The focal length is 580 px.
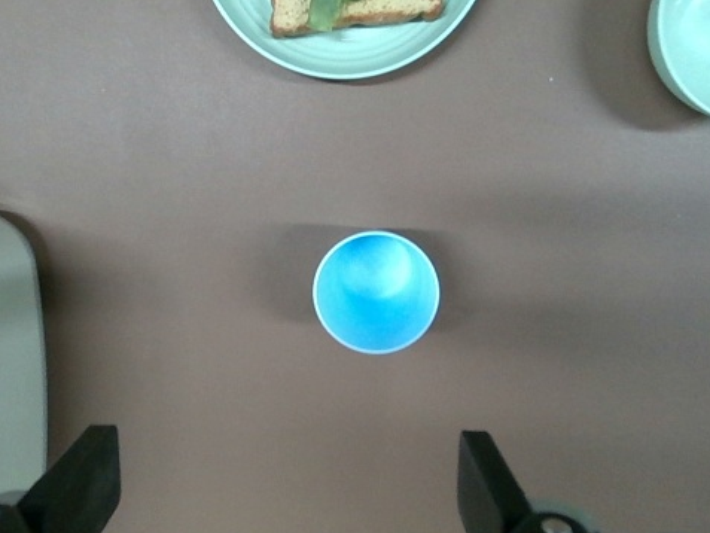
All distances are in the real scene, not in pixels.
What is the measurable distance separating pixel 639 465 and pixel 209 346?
349 millimetres

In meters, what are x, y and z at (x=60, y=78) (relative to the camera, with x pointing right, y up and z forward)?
(-0.219, 0.140, 0.411)

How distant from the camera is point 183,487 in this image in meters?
0.479

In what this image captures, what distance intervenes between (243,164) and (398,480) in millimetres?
278

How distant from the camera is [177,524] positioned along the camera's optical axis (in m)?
0.486

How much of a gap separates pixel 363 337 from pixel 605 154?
0.711 ft

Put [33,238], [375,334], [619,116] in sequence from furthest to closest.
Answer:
[33,238], [619,116], [375,334]

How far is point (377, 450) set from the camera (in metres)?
0.468

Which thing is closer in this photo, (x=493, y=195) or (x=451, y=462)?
(x=493, y=195)

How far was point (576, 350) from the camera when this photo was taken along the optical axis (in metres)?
0.446

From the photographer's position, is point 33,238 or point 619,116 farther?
point 33,238

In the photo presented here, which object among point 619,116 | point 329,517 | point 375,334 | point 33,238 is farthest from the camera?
point 329,517

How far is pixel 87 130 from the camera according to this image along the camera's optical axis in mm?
419

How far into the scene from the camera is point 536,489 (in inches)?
18.54

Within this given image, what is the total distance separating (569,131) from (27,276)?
1.336 ft

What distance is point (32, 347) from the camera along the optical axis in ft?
1.374

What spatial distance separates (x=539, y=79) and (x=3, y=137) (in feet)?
1.309

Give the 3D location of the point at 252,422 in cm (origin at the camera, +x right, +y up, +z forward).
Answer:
(-8.3, -12.5, 46.5)

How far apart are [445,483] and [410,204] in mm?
226

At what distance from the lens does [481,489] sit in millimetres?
130

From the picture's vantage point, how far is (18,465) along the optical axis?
0.414m

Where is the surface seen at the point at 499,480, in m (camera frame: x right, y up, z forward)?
(0.031, -0.046, 0.127)
